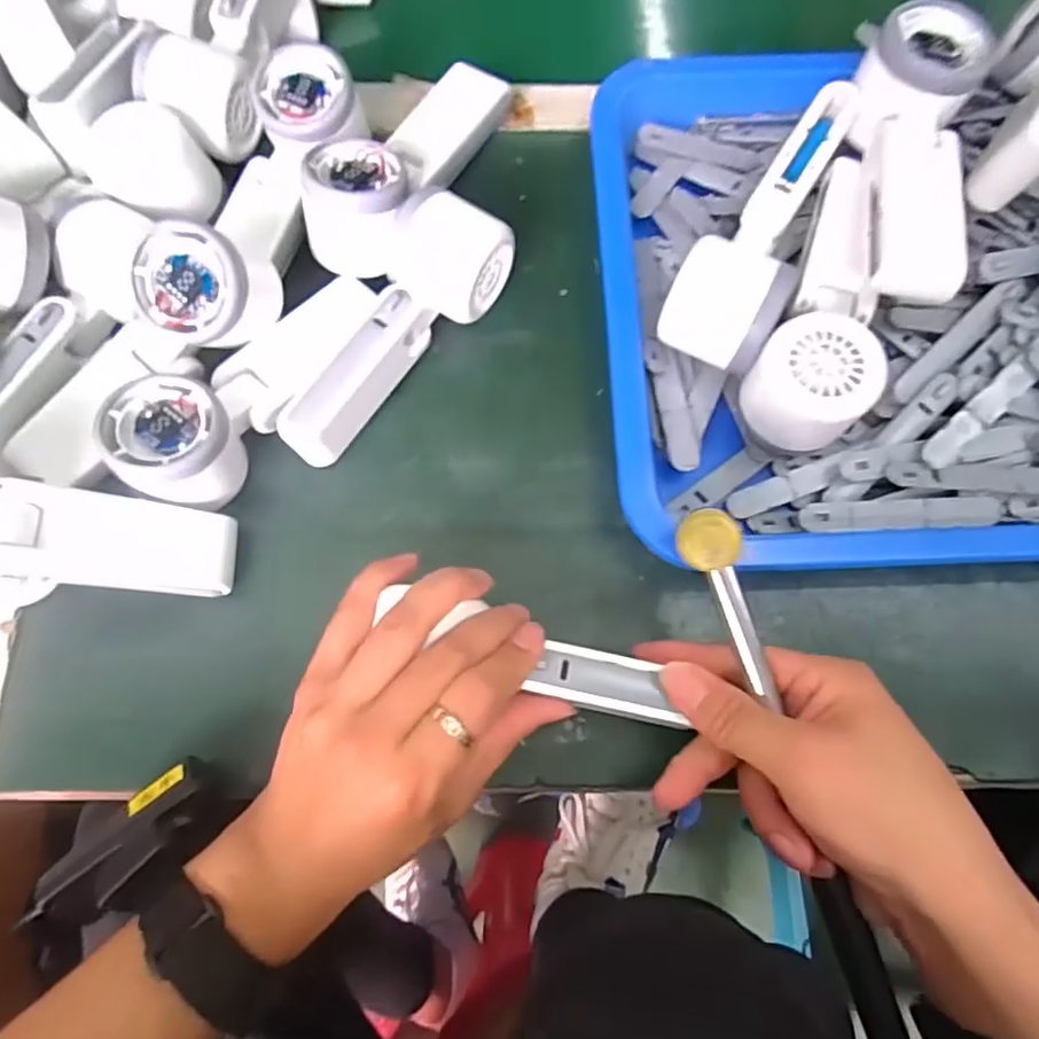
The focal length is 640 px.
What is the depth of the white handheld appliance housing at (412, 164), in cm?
38.1
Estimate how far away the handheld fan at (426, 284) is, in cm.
34.7
